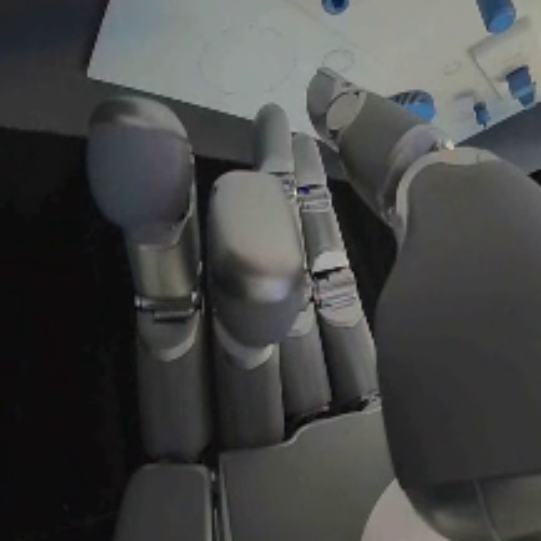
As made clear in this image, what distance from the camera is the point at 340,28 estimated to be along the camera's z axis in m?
0.186

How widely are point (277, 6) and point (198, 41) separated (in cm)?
5.5

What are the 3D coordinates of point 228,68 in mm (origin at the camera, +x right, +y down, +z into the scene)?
(-35, -109, 219)

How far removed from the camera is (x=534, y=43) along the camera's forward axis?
18.4cm

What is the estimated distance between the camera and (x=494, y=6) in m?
0.106

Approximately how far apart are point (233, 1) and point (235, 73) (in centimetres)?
5.9

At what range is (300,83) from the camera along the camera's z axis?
0.788 ft

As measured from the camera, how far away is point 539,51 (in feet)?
0.628

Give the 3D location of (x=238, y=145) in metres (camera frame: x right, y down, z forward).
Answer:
(-0.034, -0.094, 0.319)

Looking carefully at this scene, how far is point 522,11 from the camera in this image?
157mm

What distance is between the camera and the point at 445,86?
0.253 meters

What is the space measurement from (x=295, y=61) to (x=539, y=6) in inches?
7.22

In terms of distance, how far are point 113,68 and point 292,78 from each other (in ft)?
0.416

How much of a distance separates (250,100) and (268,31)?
0.232 ft

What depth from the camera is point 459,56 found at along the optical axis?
0.213 m

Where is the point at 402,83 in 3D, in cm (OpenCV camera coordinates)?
(10.6, -12.7, 24.8)

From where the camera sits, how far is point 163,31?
7.13 inches
